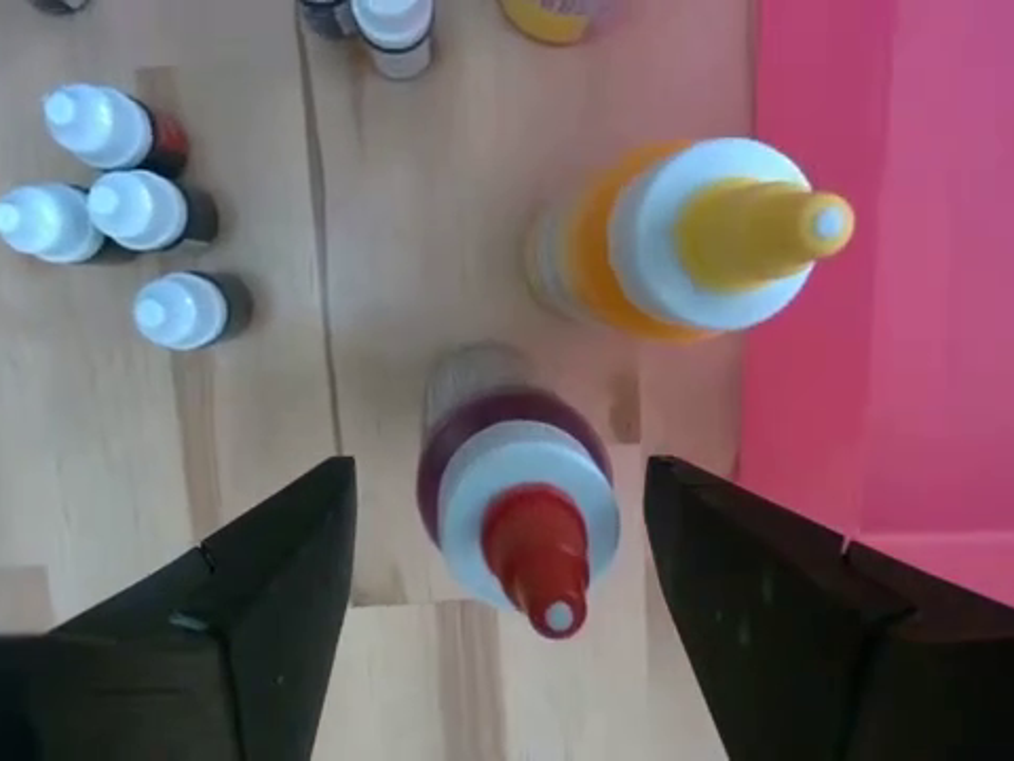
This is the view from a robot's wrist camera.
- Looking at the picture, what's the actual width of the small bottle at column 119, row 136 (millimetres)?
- around 17mm
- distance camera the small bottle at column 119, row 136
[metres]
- around 0.148m
